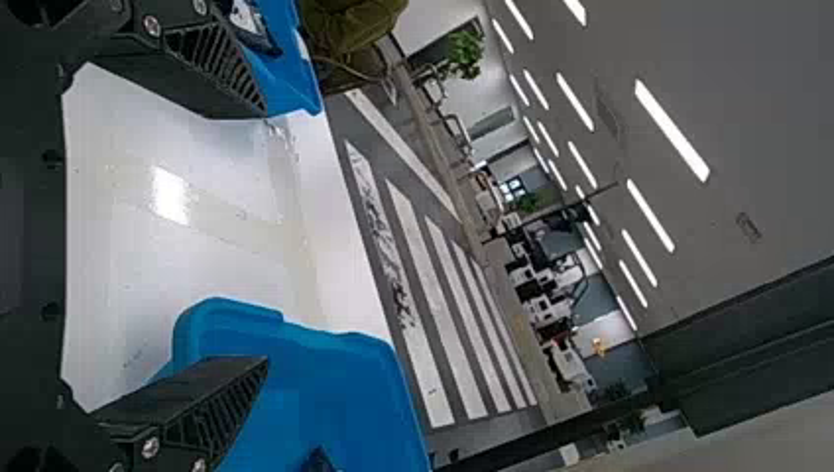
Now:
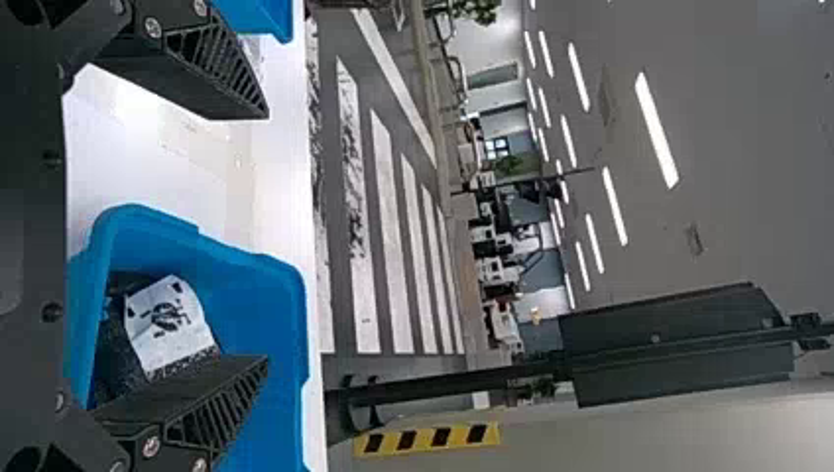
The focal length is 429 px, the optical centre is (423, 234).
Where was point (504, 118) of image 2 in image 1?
[511, 160]
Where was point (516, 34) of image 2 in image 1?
[502, 80]
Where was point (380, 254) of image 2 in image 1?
[429, 319]
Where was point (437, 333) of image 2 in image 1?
[505, 388]
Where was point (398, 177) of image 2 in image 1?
[427, 239]
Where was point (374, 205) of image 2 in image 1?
[412, 272]
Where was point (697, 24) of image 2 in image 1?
[679, 21]
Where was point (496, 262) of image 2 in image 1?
[543, 300]
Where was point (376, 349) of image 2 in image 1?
[450, 419]
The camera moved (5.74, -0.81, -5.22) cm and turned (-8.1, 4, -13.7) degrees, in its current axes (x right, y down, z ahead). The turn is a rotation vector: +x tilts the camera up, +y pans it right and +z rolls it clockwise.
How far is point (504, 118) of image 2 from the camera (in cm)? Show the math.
Same point in image 1: (511, 160)
Lens distortion: small
With the camera's turn undone = (511, 160) rotated by (8.1, -4, 13.7) degrees = (505, 118)
Shift in x = 505 − 504 = 1 px, too small to triangulate
Estimated depth ≈ 787.0 cm
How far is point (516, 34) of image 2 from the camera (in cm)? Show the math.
Same point in image 1: (502, 80)
Lens distortion: small
With the camera's turn undone = (502, 80) rotated by (8.1, -4, 13.7) degrees = (518, 32)
Shift in x = 518 − 516 = 2 px, too small to triangulate
Estimated depth ≈ 729.5 cm
